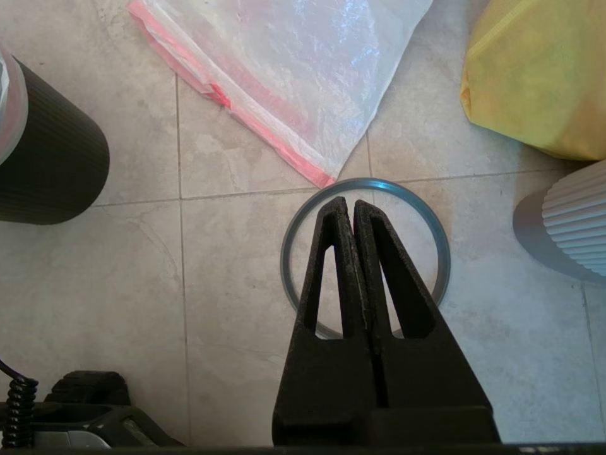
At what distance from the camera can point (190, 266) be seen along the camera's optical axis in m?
0.635

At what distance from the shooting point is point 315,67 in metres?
0.620

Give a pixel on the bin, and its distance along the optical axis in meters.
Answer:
(41, 170), 0.510 meters

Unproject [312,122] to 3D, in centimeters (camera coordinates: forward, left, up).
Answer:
(62.8, -1.6, 16.5)

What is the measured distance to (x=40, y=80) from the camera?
1.684 ft

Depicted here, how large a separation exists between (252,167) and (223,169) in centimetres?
4.8

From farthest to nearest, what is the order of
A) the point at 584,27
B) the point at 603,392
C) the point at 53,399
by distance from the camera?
the point at 603,392, the point at 53,399, the point at 584,27

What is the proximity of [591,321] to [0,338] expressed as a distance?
3.017ft

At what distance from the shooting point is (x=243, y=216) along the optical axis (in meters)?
0.638

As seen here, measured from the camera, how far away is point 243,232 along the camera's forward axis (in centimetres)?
63.6

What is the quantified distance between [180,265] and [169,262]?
18 millimetres

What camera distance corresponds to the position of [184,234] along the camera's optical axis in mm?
641

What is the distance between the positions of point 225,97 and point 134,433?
474mm

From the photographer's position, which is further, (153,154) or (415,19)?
(153,154)

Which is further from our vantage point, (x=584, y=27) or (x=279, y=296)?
(x=279, y=296)

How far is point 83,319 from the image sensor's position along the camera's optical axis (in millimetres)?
635

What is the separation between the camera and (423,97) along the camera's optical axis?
63.2cm

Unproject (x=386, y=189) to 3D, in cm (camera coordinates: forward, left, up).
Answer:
(61.8, -13.0, 5.9)
